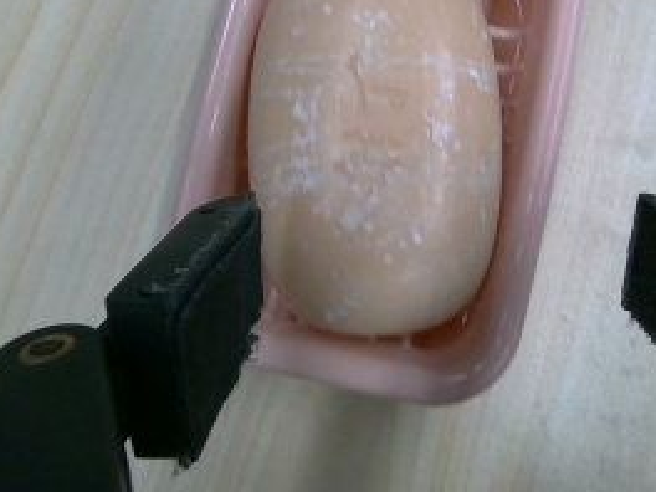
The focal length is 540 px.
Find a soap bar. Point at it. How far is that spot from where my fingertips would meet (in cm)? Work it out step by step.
Where the fingertips would meet: pixel (443, 229), depth: about 11.4 cm
Soap bar: pixel (373, 108), depth: about 11.6 cm
Ahead = object depth - fingertip depth = 11.6 - 11.4 = 0.2 cm
Right of the fingertips: about -1.5 cm
Down from the fingertips: about -2.6 cm
Total distance = sqrt(ahead^2 + right^2 + down^2) = sqrt(0.2^2 + (-1.5)^2 + (-2.6)^2) = 3.0 cm
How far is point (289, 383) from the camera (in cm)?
15.4
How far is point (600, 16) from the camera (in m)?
0.163
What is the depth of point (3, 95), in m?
0.160
